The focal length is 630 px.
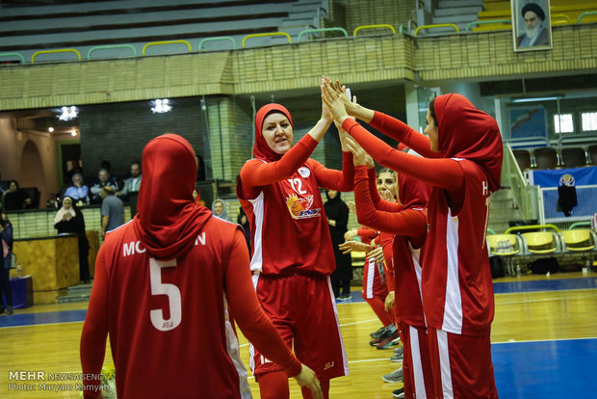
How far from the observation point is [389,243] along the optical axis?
14.7ft

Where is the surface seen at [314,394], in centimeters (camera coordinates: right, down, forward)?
(6, 71, 230)

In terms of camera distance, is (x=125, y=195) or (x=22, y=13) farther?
(x=22, y=13)

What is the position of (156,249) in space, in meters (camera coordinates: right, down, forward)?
(-0.47, 0.16, 2.07)

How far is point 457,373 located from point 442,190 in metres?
0.80

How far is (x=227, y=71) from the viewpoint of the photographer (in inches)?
582

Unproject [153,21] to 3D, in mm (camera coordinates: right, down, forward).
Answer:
(-4325, -5302, 18875)

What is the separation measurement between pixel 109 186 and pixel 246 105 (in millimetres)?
3912

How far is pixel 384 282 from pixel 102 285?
4.44 meters

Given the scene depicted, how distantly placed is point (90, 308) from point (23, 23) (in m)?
19.0

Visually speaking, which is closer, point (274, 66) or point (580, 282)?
point (580, 282)

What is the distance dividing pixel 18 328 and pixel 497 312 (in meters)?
6.97

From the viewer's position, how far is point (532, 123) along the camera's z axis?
1888cm

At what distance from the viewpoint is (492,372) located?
283 centimetres

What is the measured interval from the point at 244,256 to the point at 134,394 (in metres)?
0.59

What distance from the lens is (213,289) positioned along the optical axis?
2.15m

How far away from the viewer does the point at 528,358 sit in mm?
5910

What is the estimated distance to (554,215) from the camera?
13164mm

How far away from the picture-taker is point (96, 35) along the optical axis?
61.0 ft

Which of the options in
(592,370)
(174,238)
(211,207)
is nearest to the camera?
(174,238)

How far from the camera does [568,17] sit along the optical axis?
50.8 ft

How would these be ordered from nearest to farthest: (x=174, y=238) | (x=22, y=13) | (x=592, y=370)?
(x=174, y=238)
(x=592, y=370)
(x=22, y=13)

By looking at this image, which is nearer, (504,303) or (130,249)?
(130,249)
